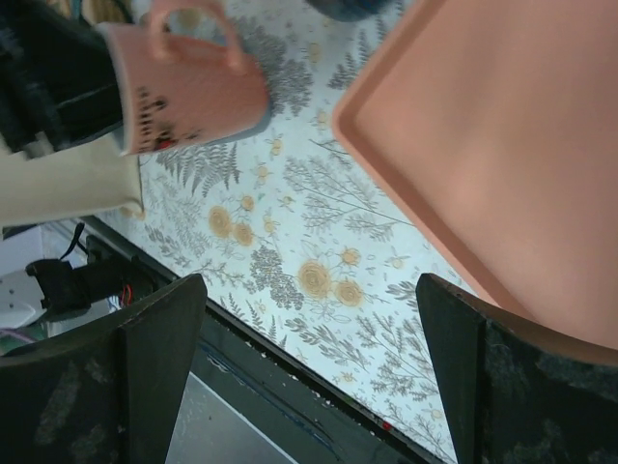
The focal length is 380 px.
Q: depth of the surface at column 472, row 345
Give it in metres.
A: 0.099 metres
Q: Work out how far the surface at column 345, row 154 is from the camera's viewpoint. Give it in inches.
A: 13.6 inches
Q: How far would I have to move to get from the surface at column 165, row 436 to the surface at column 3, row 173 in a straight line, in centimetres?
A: 47.2 centimetres
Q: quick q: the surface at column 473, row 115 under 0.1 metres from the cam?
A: no
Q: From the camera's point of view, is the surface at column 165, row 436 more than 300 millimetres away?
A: no
